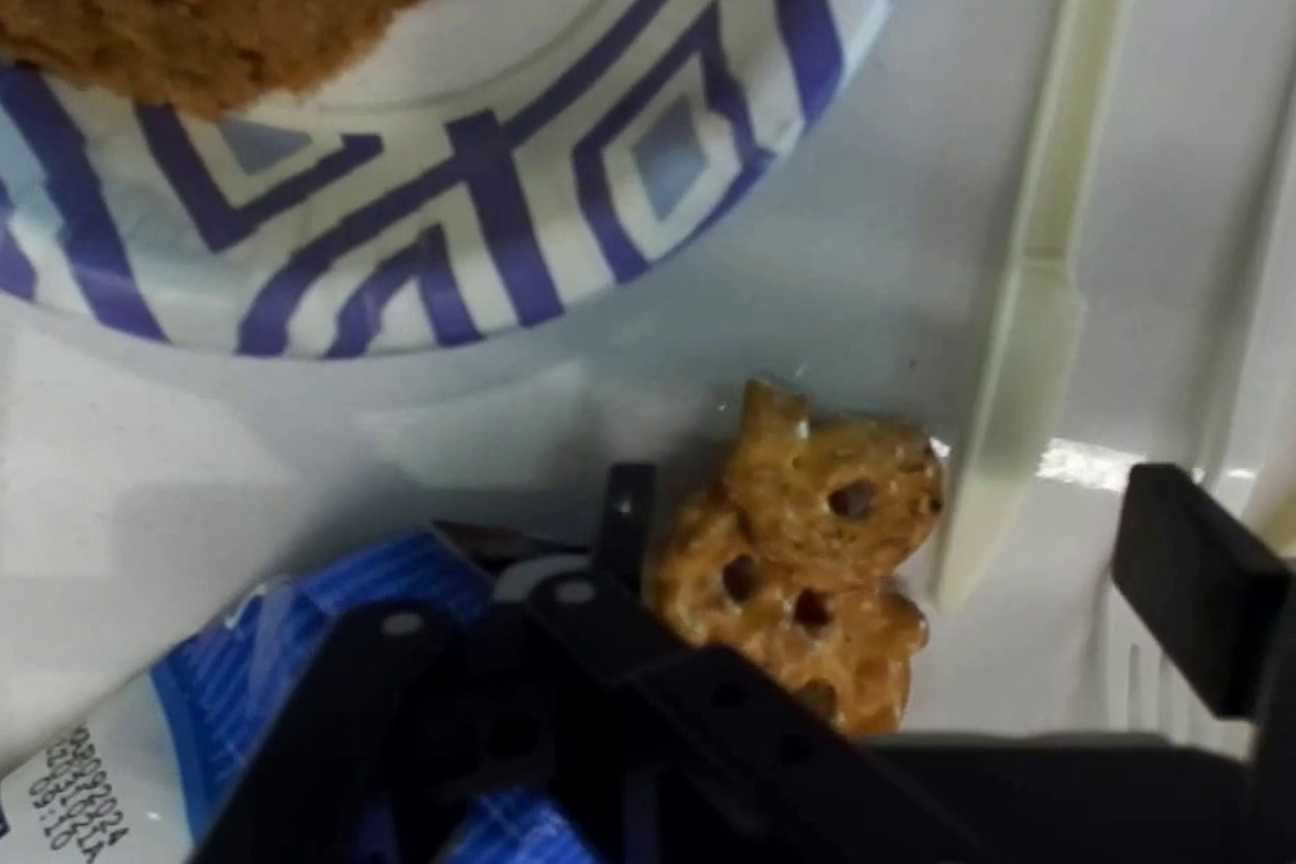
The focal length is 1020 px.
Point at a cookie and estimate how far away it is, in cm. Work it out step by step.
Position in the image: (832, 483)
Edges: (728, 461), (936, 520)
Apparent span = √((936 − 728)² + (520 − 461)²) = 216 px
Physical span ≈ 3.7 cm
Depth = focal length × physical span ÷ apparent span = 1020 × 3.7 ÷ 216 = 17.5 cm
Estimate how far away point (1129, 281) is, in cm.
17.7
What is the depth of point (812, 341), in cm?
17.1
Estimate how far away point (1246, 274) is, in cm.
17.9
